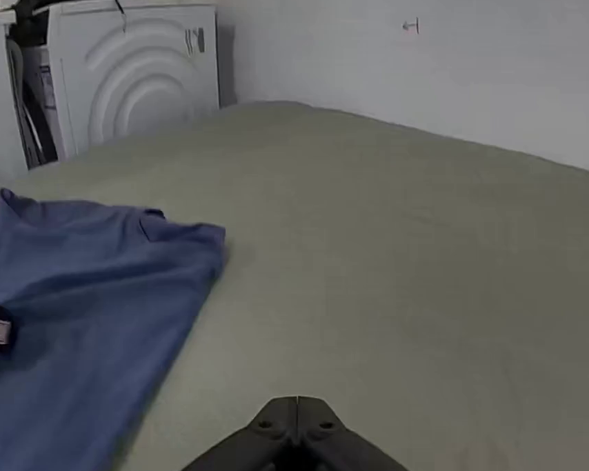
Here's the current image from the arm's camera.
1. Need depth of the surface at (0, 154) from the camera. Report lengths in inches. Return JSON.
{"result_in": 27.4}
2. Does the surface at (445, 158) lie farther from the camera than the surface at (500, 207)? Return JSON.
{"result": true}
3. Tell me which of the surface at (469, 166) and the surface at (66, 196) is more distant from the lens. Return JSON.
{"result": "surface at (469, 166)"}
4. Can you tell how far the surface at (123, 336) is from the camera, in inches? Return JSON.
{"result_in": 11.5}
